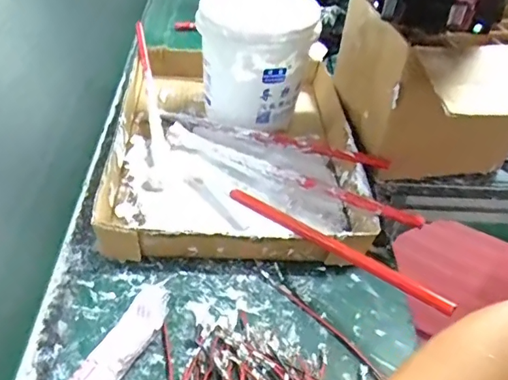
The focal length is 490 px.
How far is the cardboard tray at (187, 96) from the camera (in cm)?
52.7
